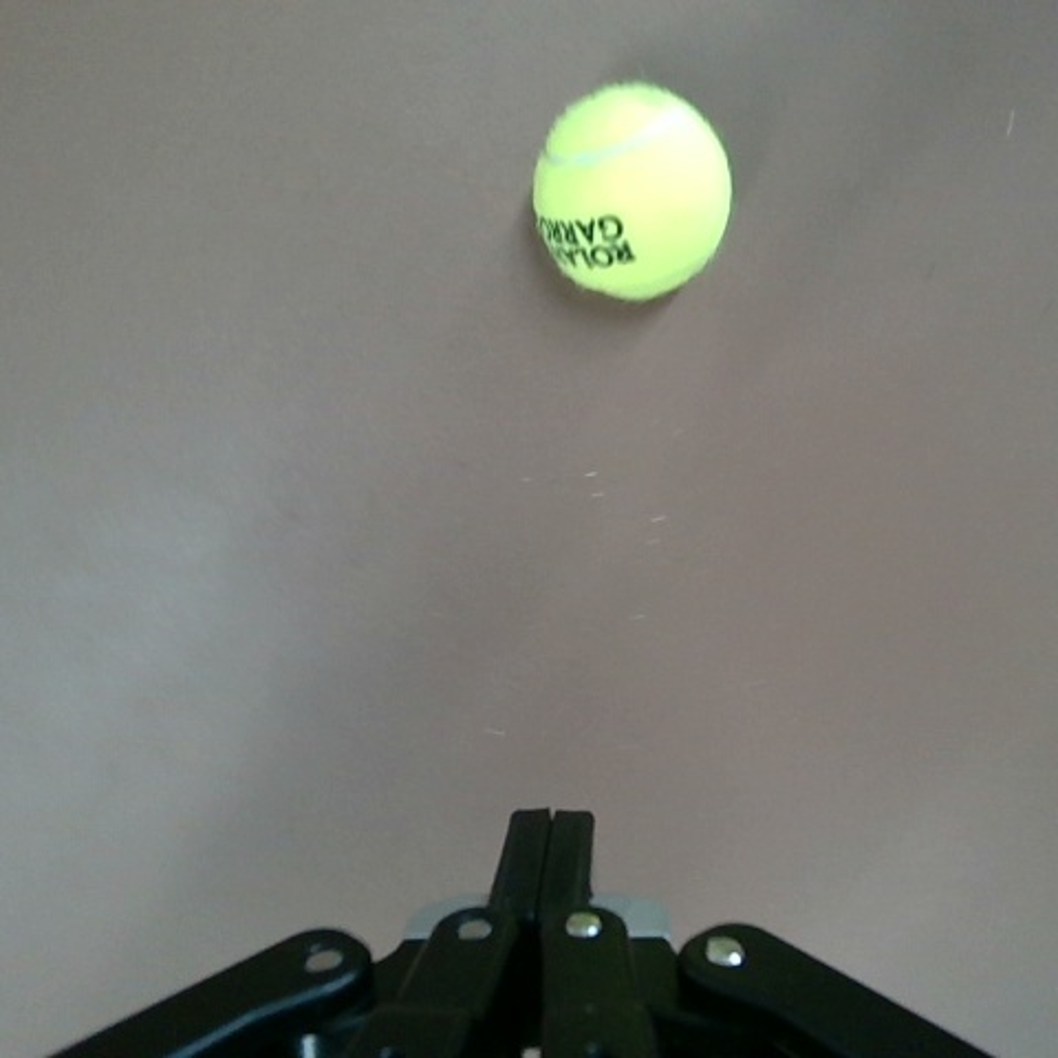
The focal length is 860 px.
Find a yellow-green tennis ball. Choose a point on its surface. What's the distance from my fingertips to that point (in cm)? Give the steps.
Where the fingertips would meet: pixel (552, 861), depth ≈ 16.4 cm
Yellow-green tennis ball: pixel (631, 199), depth ≈ 26.7 cm
Forward = object depth - fingertip depth = 26.7 - 16.4 = 10.3 cm
Right of the fingertips ≈ 1.8 cm
Down from the fingertips ≈ -16.9 cm
Straight-line distance = √(forward² + right² + down²) = √(10.3² + 1.8² + (-16.9)²) = 19.9 cm
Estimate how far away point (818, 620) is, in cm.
39.9
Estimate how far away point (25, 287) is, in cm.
30.4
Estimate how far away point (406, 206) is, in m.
0.313
